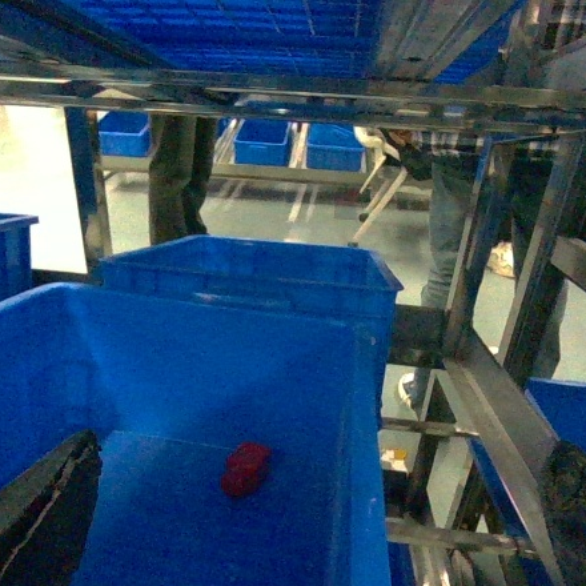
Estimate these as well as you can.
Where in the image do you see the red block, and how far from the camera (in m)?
(247, 468), 0.50 metres
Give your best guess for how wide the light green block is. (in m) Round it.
not in this picture
